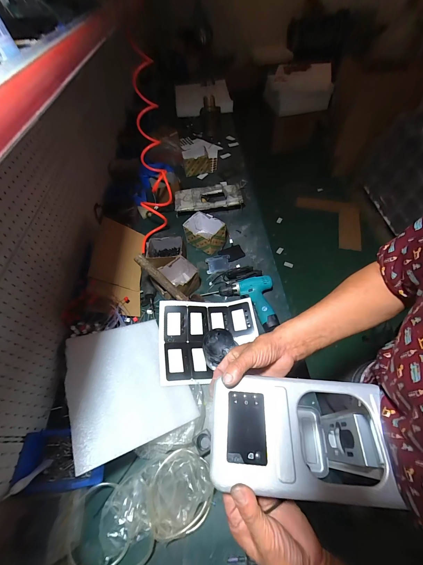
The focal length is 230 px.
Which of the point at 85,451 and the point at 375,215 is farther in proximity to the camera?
the point at 375,215

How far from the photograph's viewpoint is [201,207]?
1.012 m

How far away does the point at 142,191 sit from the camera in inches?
43.53

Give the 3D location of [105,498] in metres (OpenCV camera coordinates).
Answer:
(-0.251, 0.509, 0.534)

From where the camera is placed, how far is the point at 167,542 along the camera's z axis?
0.473 meters

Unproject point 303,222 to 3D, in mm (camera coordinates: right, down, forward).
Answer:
(841, -549, 2062)

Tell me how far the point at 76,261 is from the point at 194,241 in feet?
1.443

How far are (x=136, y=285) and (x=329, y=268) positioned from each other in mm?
1559

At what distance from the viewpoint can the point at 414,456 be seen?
247 mm

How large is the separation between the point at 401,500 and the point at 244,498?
185 millimetres

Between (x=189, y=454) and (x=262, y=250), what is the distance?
72.7cm

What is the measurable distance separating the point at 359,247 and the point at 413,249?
6.060ft

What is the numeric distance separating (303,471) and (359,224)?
215.3 cm

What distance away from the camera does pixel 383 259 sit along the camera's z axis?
14.28 inches

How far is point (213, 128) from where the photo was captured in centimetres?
139.5

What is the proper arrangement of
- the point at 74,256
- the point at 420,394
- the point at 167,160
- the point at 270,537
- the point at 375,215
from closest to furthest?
the point at 420,394, the point at 270,537, the point at 74,256, the point at 167,160, the point at 375,215

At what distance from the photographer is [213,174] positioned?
1229mm

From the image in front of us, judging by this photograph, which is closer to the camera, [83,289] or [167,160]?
[83,289]

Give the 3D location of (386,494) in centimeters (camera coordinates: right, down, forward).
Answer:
(20.8, 25.2, 26.9)

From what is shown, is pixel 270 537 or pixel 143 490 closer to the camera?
pixel 270 537

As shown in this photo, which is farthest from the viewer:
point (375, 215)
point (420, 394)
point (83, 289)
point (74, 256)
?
point (375, 215)

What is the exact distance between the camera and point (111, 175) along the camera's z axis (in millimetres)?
1177

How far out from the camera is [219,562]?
46.0 cm
